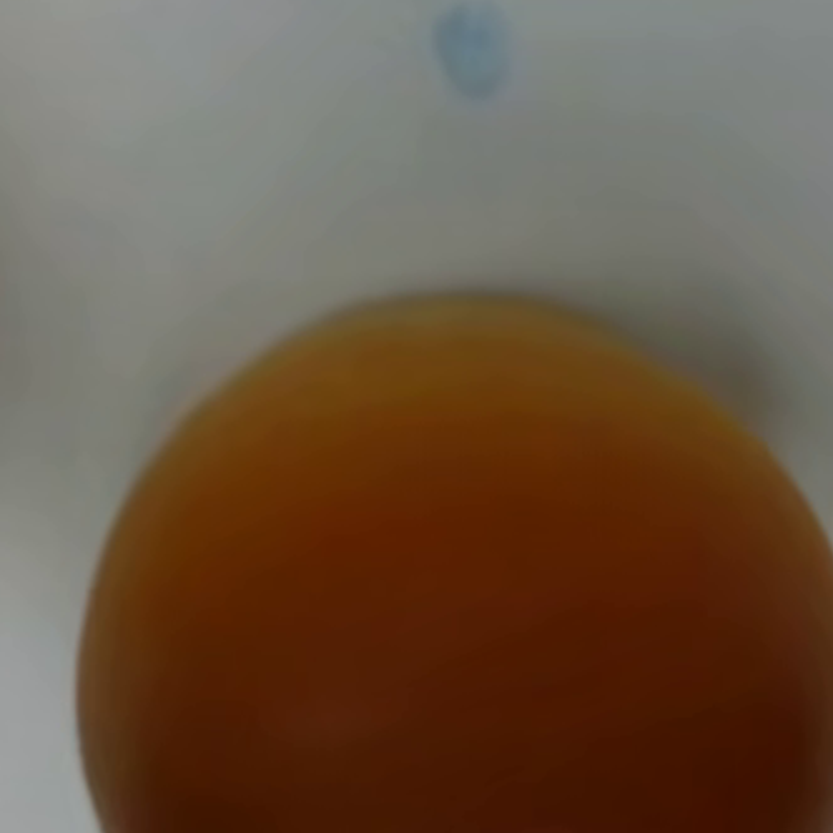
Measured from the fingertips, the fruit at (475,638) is 1.2 centimeters away.
